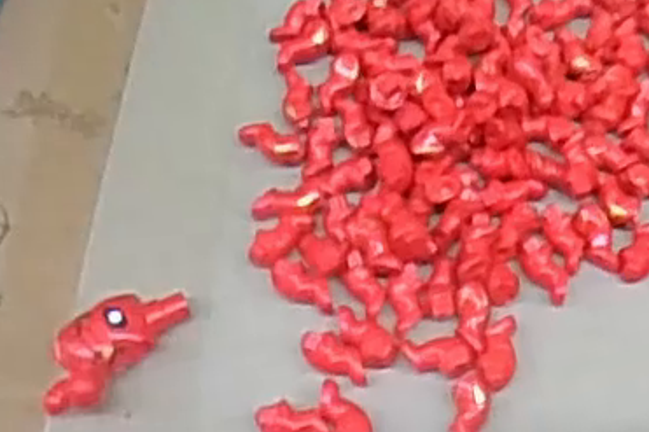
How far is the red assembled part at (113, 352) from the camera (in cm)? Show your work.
Edge pixels: (50, 415), (180, 292)
Real size ≈ 4.3 cm
Size in the image = sqrt((180 - 50)^2 + (415 - 292)^2) = 179 px
Focal length ≈ 1090 px
Depth = focal length * real size / size in the image = 1090 * 4.3 / 179 = 26.2 cm
